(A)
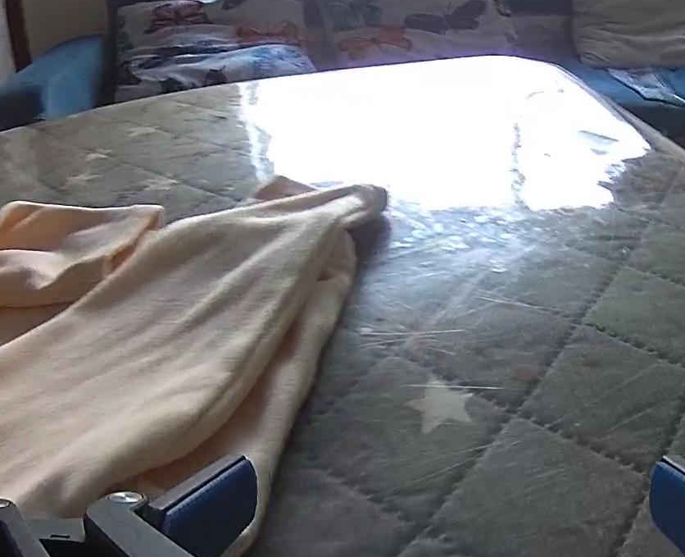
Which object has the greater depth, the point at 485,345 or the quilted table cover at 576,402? point at 485,345
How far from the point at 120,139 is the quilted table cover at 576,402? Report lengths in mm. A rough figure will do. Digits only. 392
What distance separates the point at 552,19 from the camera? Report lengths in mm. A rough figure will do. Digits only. 1872
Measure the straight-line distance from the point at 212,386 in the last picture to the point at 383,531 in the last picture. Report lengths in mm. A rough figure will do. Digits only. 65
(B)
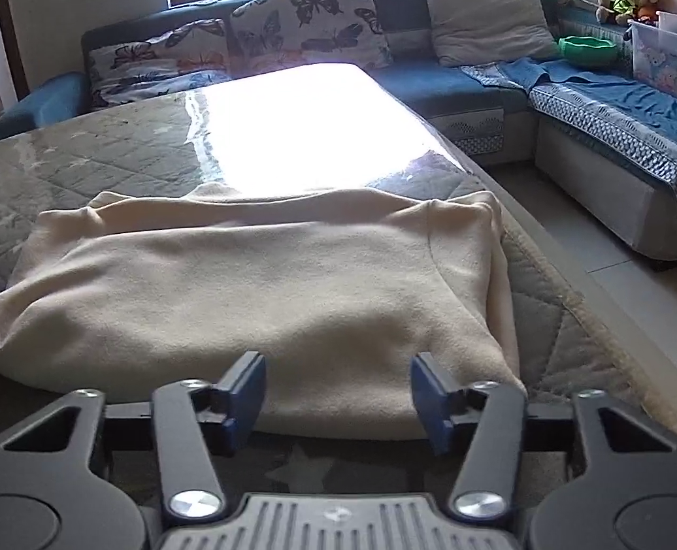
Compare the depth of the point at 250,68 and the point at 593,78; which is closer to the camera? point at 593,78
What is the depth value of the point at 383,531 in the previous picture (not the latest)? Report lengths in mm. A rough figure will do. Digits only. 152
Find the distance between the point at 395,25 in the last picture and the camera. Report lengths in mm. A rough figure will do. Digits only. 1936
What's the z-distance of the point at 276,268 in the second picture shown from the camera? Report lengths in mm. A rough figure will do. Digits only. 204
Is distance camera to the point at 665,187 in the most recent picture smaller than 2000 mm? yes
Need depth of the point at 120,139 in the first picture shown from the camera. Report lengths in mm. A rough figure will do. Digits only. 445
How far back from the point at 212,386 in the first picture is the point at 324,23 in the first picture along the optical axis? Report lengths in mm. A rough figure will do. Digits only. 1598
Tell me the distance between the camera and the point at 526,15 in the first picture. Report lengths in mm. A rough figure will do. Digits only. 1865
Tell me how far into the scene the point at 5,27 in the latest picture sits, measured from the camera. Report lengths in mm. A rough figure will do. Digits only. 1645
